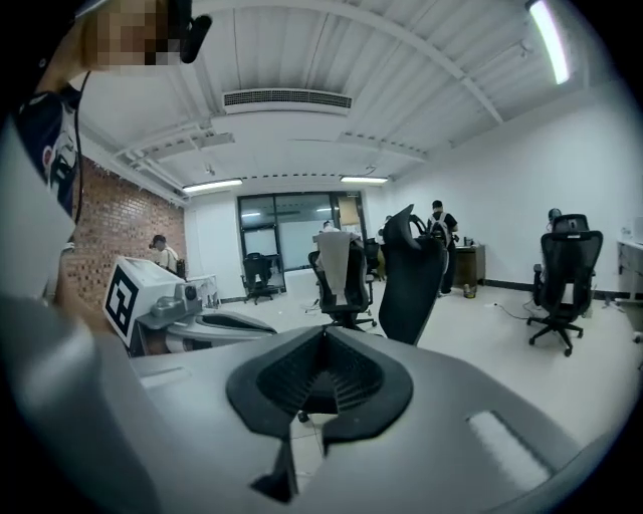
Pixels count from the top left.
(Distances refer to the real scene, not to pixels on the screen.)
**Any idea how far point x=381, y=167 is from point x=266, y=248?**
approx. 3.59 m

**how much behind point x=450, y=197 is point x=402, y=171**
approx. 1.07 m

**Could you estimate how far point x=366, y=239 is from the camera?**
approx. 4.36 m

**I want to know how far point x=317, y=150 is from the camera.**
approx. 2.55 m

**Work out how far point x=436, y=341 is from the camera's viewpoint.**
approx. 1.19 m

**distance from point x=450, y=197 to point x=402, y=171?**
approx. 1.57 m

